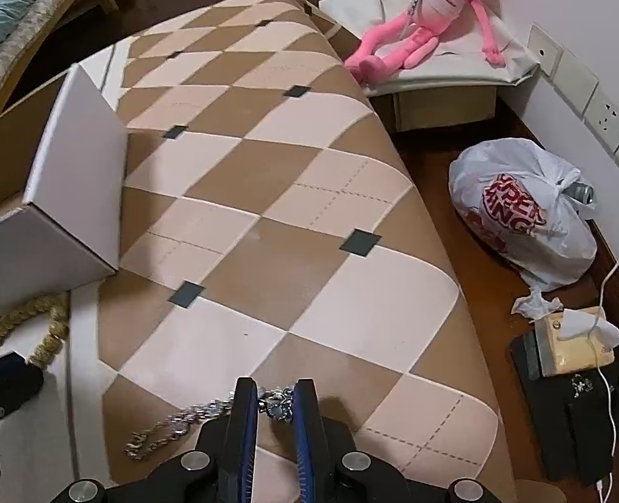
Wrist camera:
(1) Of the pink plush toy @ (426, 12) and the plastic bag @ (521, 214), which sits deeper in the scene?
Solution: pink plush toy
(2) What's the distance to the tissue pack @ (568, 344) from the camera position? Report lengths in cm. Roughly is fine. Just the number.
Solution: 45
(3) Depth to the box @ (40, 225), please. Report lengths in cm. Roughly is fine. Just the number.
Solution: 13
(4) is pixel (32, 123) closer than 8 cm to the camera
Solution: No
